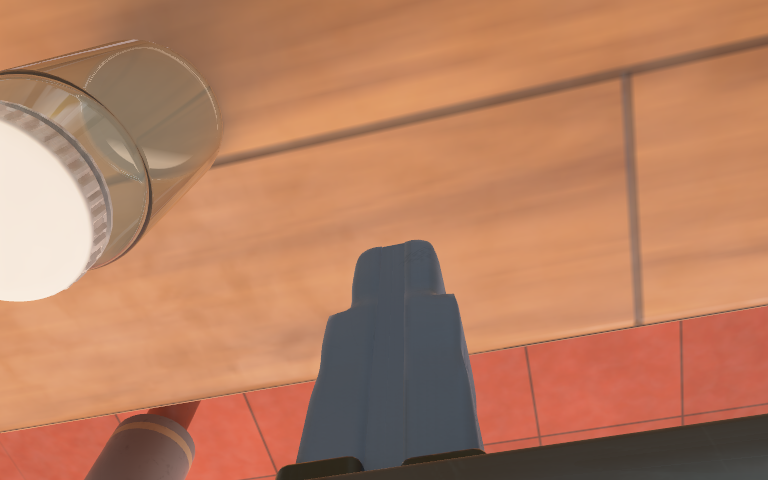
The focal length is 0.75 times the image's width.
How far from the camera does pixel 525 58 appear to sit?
0.780ft

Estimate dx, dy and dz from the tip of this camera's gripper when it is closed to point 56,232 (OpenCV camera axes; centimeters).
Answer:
(-9.3, -1.2, 0.4)

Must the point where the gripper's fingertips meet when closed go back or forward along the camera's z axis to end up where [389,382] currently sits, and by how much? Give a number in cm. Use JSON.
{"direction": "back", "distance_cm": 5.4}

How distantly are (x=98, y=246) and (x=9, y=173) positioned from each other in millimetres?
28

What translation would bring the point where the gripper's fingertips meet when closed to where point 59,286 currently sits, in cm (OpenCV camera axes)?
(-9.7, 0.4, 1.1)

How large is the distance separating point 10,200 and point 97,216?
0.071 ft

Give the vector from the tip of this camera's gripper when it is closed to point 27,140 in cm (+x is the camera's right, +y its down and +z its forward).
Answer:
(-9.5, -3.5, -0.7)

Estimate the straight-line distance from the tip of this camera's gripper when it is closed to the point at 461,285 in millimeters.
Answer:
137

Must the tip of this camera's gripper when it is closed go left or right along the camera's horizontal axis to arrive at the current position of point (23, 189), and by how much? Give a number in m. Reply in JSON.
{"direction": "left", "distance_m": 0.099}

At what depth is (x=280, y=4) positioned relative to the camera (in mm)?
232

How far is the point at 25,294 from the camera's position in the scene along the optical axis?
0.17 metres

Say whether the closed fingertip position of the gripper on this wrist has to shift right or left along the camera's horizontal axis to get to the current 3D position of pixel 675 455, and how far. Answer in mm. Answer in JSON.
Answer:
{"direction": "right", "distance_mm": 24}

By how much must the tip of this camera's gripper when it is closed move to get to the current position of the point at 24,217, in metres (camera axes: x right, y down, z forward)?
(-0.101, -0.016, 0.002)

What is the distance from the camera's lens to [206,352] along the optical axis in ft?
1.01

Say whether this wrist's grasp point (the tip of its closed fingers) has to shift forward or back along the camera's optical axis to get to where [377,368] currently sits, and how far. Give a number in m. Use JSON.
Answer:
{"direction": "back", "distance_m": 0.049}

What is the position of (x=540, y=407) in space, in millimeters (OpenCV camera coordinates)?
(354, 379, 1305)

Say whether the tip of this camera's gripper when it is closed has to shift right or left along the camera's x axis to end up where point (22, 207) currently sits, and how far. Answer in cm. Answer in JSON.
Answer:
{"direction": "left", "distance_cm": 10.1}

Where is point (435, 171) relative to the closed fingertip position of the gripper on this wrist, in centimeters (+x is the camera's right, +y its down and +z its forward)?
(1.8, -4.1, 10.8)

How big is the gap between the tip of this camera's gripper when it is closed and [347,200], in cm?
12.0

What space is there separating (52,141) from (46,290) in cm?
4.4
